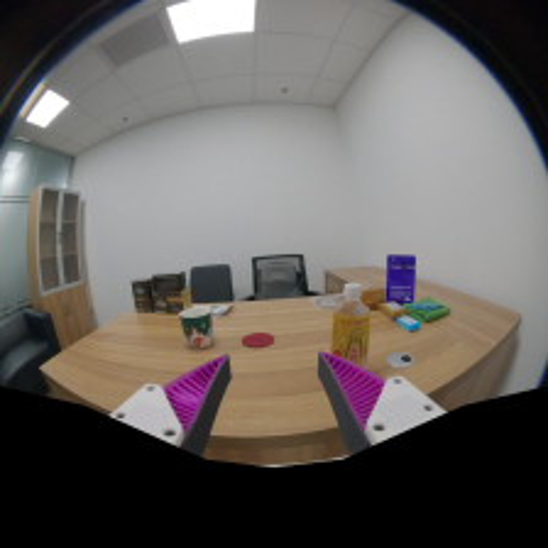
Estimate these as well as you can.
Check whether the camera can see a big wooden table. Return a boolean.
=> true
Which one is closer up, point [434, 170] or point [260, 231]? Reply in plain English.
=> Point [434, 170].
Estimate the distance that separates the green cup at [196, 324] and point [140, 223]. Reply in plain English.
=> 184.9 cm
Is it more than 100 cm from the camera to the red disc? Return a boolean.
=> false
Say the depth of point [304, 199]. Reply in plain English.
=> Depth: 196.7 cm.
